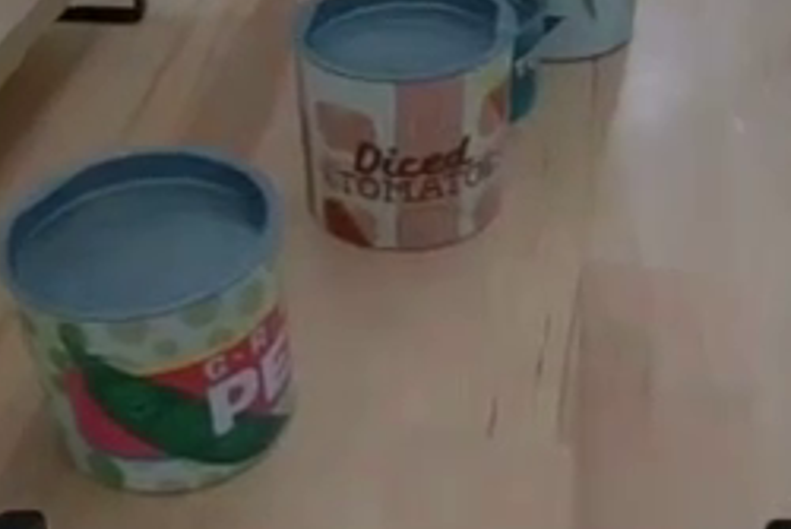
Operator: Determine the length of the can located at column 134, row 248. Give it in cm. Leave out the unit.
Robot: 8.4
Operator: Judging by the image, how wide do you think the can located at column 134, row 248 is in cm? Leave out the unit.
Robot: 5.7
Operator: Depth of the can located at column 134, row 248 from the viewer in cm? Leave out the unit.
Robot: 24.1
